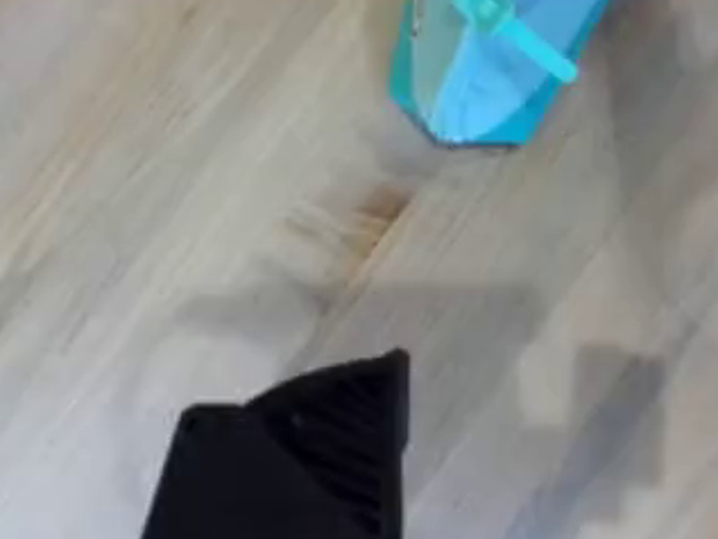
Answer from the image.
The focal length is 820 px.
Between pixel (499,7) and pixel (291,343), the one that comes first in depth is pixel (499,7).
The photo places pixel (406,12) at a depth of 42.3 cm.
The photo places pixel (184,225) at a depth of 41.8 cm.
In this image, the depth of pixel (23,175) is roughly 42.2 cm.
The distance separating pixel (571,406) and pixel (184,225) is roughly 21.3 cm.
